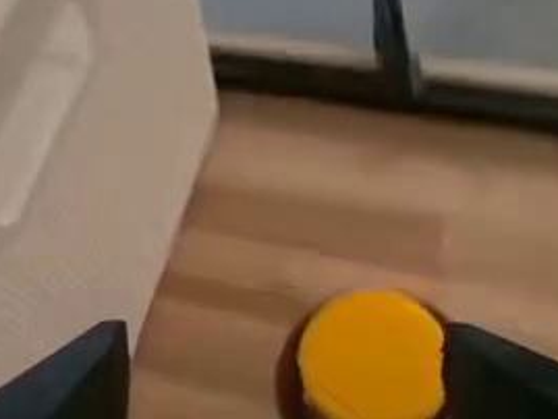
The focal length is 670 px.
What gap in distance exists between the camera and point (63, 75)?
0.23m

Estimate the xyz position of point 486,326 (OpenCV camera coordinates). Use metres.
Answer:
(0.102, 0.058, 0.339)

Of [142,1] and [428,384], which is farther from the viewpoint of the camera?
[142,1]

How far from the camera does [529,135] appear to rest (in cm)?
37.9

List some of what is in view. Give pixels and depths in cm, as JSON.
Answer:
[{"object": "amber yellow-capped bottle", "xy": [372, 384], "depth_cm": 20.7}]

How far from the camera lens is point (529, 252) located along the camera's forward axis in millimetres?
352

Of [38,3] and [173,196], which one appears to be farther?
[173,196]

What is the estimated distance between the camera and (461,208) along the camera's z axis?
1.202 ft

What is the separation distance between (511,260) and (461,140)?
74 millimetres

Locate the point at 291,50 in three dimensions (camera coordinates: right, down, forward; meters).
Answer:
(0.007, -0.097, 0.415)

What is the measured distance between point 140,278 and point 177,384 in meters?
0.06

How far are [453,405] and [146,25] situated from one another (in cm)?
22.8

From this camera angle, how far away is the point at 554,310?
33.8 cm

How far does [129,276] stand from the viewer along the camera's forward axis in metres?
0.33

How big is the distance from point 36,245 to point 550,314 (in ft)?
0.81

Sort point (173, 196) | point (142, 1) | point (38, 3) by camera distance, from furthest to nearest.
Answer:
point (173, 196)
point (142, 1)
point (38, 3)

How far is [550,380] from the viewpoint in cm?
8.3

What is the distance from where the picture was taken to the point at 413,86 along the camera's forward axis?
0.39 m
